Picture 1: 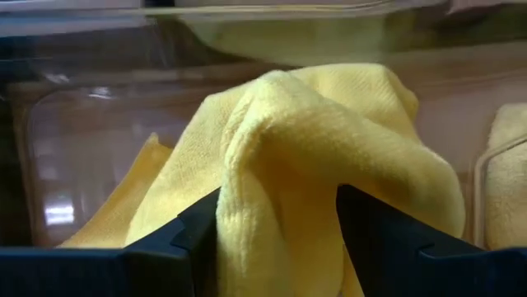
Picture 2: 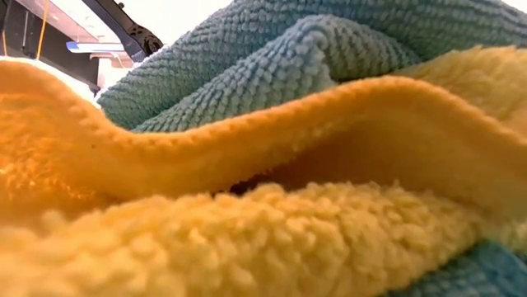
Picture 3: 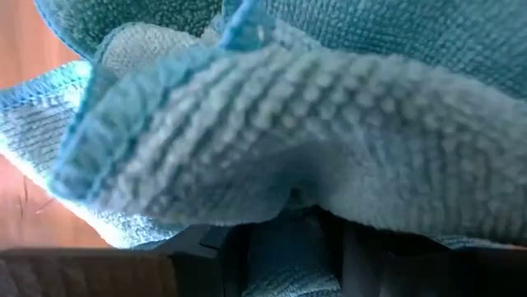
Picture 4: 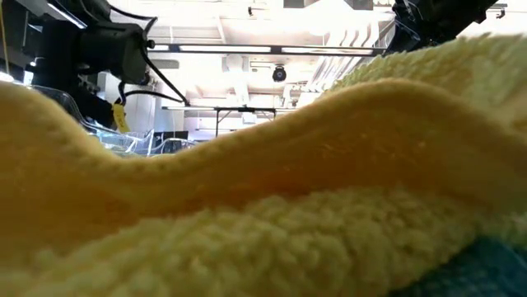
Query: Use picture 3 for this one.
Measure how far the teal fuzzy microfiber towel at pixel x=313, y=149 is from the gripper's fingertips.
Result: about 2.2 inches
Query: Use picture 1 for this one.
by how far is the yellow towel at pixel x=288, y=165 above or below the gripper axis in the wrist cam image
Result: 0.7 inches up
